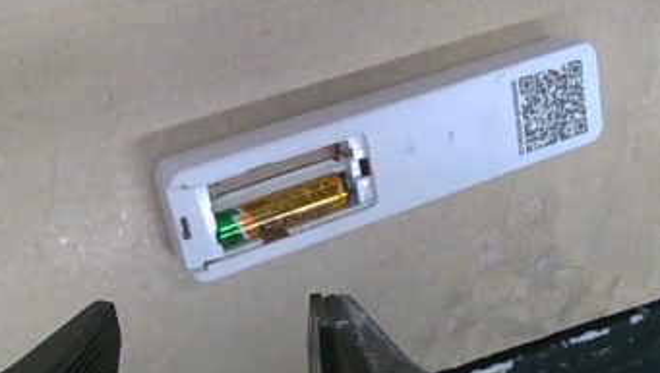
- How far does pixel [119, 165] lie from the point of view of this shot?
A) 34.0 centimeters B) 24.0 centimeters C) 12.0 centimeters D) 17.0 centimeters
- B
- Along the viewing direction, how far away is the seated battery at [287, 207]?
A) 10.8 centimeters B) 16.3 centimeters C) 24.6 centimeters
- C
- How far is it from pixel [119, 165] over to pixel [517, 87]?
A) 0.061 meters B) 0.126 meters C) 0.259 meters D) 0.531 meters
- B
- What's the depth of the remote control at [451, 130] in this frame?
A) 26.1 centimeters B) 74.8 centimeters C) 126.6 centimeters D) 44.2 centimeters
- A
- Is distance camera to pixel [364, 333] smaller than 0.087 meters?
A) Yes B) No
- B
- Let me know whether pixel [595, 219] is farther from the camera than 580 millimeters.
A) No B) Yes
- A
